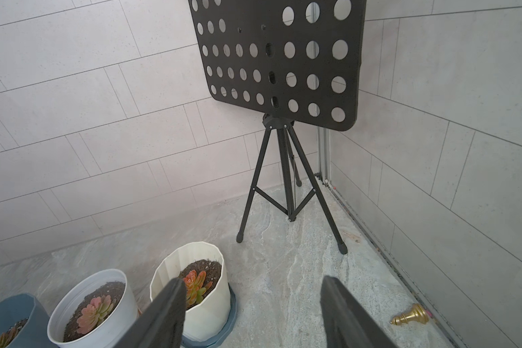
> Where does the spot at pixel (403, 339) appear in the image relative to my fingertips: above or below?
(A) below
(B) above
A
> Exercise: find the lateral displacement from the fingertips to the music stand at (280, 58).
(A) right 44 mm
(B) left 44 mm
A
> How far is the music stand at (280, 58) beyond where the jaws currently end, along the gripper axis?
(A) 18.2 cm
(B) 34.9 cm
B
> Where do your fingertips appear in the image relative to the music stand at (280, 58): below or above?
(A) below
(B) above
A
